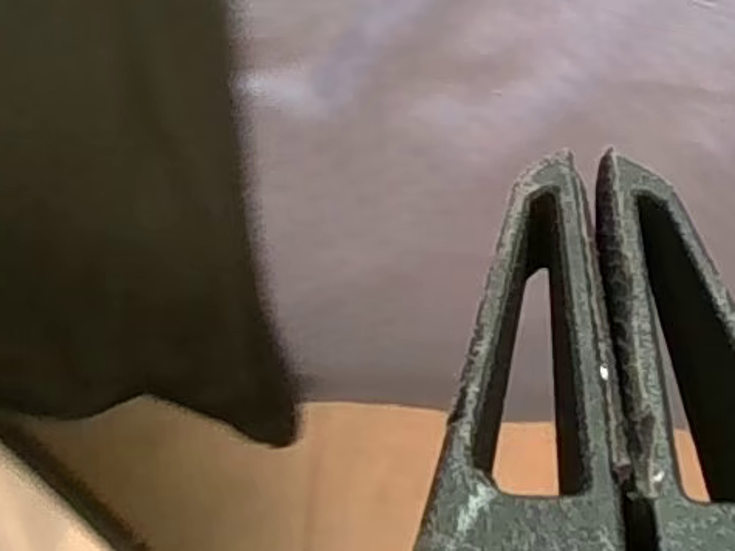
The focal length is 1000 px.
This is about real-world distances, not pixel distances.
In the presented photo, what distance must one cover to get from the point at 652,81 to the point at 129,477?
0.601 meters

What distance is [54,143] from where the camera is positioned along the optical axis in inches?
12.12

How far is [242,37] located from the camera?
1.024 feet

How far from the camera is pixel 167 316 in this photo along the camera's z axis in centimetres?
33.7

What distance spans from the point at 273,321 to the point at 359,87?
84 mm

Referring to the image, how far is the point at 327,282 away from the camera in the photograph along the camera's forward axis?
0.329 metres

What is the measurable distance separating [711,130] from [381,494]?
1.811 ft

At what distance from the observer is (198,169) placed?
0.312 m

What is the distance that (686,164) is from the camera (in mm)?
307

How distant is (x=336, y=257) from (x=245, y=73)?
6.4 centimetres

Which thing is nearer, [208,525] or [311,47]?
[311,47]

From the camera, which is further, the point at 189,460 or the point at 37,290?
the point at 189,460

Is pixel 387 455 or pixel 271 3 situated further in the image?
pixel 387 455

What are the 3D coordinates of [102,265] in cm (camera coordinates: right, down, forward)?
(-8.1, -0.4, 32.4)

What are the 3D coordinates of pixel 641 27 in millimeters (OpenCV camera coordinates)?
(89, -81, 310)

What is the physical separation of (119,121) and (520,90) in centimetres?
12.1

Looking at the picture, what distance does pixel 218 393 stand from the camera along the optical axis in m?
0.363

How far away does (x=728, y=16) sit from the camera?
0.311m

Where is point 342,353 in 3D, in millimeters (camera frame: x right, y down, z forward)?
(-7, 26, 348)

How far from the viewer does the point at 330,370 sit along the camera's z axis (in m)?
0.356

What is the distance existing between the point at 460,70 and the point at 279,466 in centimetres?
55.8
